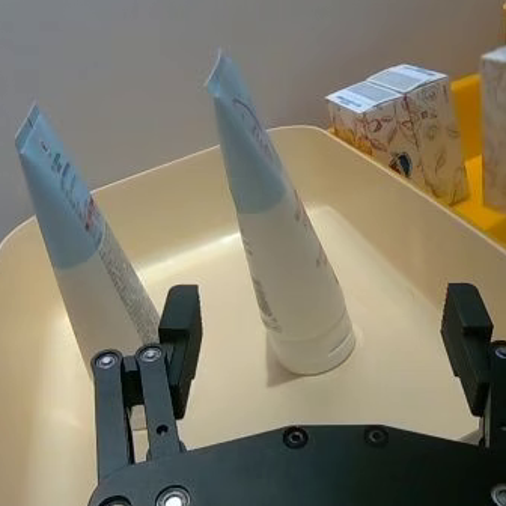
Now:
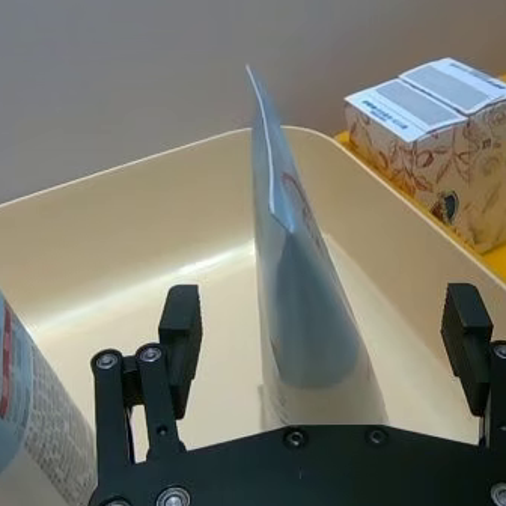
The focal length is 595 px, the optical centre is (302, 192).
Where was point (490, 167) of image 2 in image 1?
[432, 134]
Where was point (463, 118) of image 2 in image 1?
[400, 95]
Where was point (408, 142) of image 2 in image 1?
[360, 113]
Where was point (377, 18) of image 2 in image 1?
[355, 44]
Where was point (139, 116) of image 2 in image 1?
[186, 124]
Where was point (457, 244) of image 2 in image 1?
[385, 170]
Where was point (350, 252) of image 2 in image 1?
[342, 212]
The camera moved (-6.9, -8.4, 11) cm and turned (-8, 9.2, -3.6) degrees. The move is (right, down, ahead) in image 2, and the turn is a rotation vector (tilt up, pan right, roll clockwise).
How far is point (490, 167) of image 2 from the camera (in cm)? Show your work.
Same point in image 1: (432, 134)
Lens distortion: small
Corrected for the turn = (432, 134) rotated by (8, -9.2, 3.6) degrees = (342, 56)
Shift in x = 342 - 490 = -148 px
Pixels from centre = 342 - 302 = 40 px
Depth = (focal length * move right - pixels from centre * move ahead) / shift = (595 * (-6.9) - 40 * 11) / (-148) = (-4105.5 - 440) / (-148) = -4545.5 / (-148) = 30.7 cm
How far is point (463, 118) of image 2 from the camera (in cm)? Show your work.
Same point in image 1: (400, 95)
Lens distortion: small
Corrected for the turn = (400, 95) rotated by (8, -9.2, 3.6) degrees = (314, 13)
Shift in x = 314 - 463 = -149 px
Pixels from centre = 314 - 302 = 12 px
Depth = (focal length * move right - pixels from centre * move ahead) / shift = (595 * (-6.9) - 12 * 11) / (-149) = (-4105.5 - 132) / (-149) = -4237.5 / (-149) = 28.4 cm
